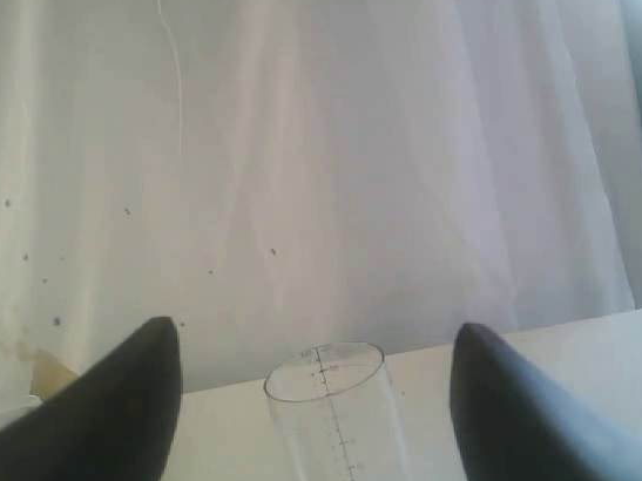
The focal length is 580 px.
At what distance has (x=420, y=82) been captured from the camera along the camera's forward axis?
764mm

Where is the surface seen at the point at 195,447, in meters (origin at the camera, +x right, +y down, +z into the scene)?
(-0.136, 0.224, 0.633)

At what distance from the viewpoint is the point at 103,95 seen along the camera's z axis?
789 mm

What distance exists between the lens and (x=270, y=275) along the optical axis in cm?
79.0

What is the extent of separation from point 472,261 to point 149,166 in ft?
1.492

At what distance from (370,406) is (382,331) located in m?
0.379

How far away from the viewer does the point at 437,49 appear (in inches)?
29.96

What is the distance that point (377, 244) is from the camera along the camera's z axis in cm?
77.8

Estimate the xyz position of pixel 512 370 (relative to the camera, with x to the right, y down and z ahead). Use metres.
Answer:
(0.032, 0.021, 0.098)

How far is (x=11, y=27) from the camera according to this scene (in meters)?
0.786

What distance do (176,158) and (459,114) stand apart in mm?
385

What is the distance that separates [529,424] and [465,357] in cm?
2.6

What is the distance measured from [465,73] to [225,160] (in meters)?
0.338

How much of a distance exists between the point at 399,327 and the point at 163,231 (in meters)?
0.347

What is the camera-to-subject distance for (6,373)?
0.802 m

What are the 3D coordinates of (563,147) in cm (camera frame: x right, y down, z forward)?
(31.2, -12.0, 75.3)

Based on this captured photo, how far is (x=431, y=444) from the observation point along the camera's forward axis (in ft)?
1.682

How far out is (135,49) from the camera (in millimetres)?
787
